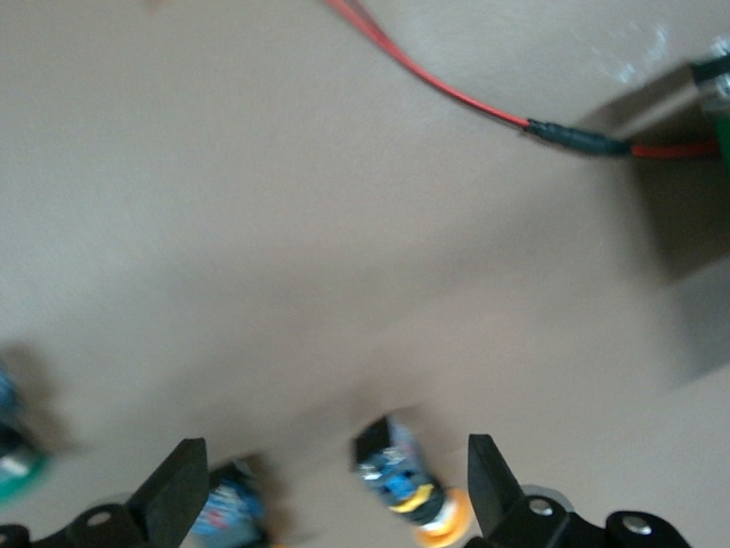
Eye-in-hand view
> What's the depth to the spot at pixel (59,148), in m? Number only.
0.225
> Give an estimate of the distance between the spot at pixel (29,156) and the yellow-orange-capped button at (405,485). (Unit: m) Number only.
0.268
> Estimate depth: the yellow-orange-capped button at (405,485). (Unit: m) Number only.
0.252
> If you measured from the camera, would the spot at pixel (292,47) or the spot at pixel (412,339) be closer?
spot at pixel (292,47)
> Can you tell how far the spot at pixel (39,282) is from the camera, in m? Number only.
0.242
